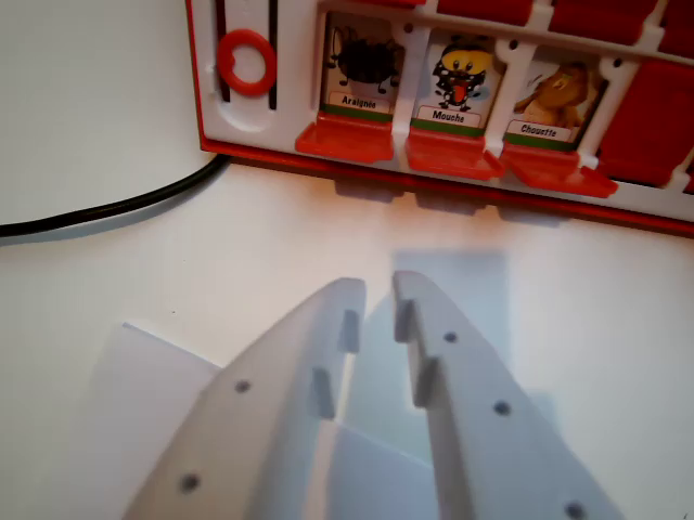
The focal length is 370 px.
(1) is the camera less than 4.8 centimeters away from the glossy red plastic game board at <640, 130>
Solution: no
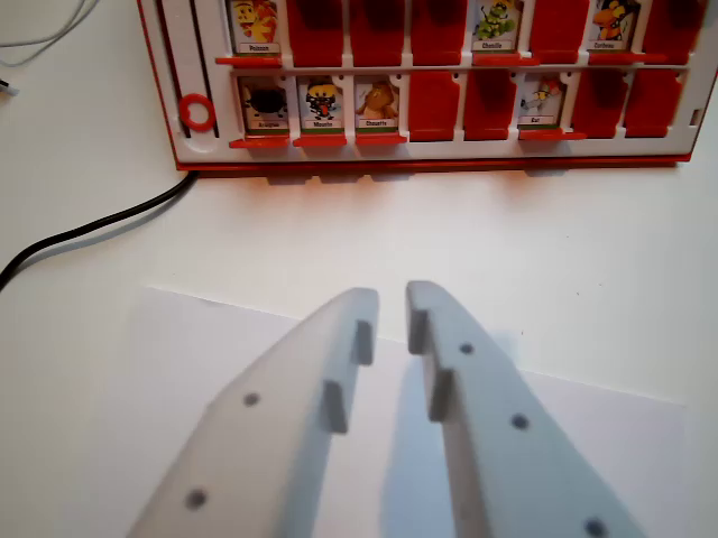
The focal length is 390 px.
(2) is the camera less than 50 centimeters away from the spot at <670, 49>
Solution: yes
